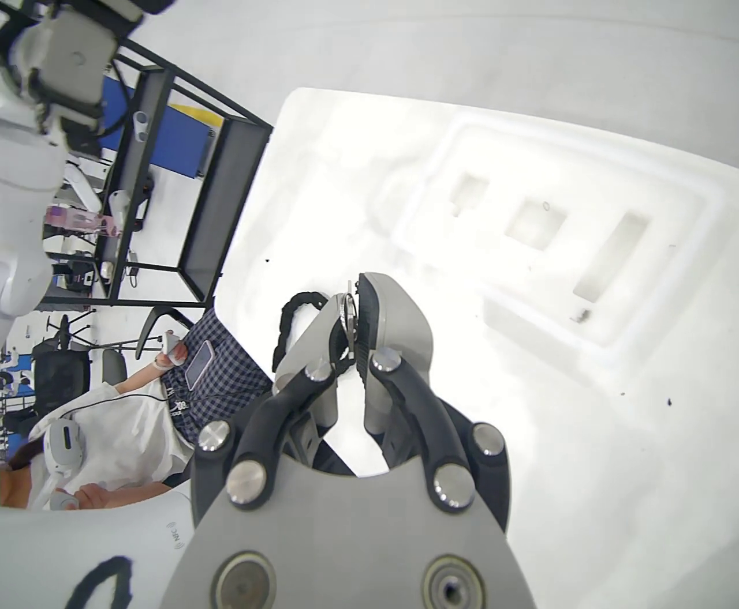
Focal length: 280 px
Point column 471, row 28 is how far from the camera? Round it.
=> About 105cm.
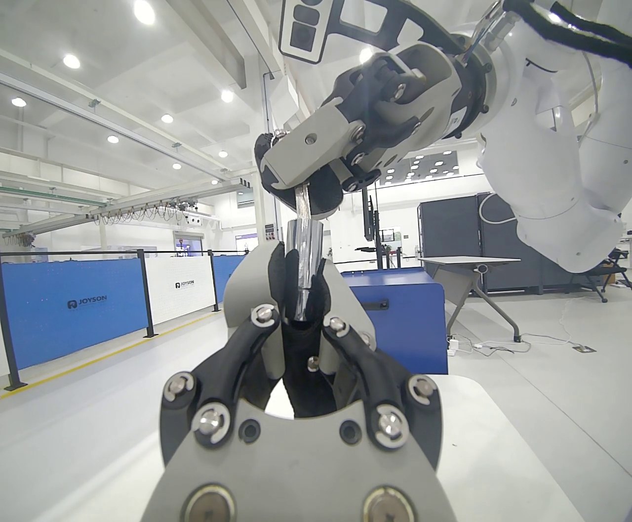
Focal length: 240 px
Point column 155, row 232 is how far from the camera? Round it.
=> About 581cm.
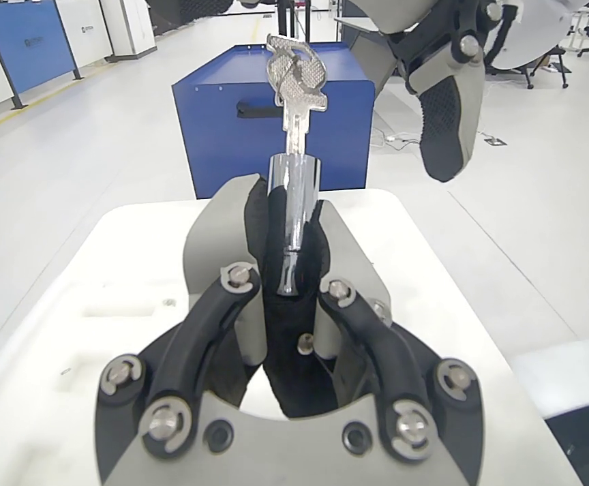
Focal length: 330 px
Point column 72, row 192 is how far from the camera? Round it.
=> About 192cm.
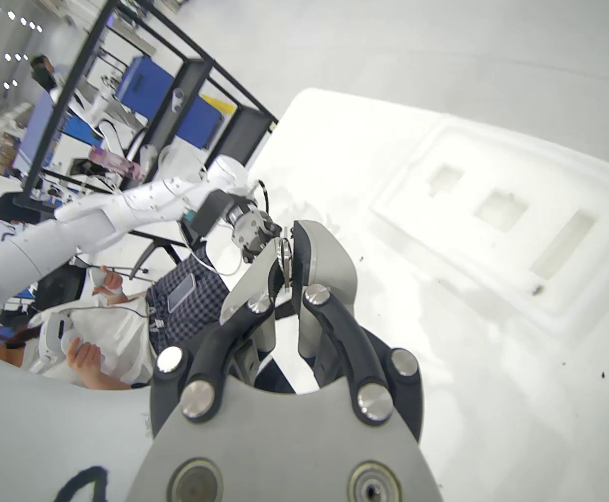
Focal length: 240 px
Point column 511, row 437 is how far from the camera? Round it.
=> About 30cm.
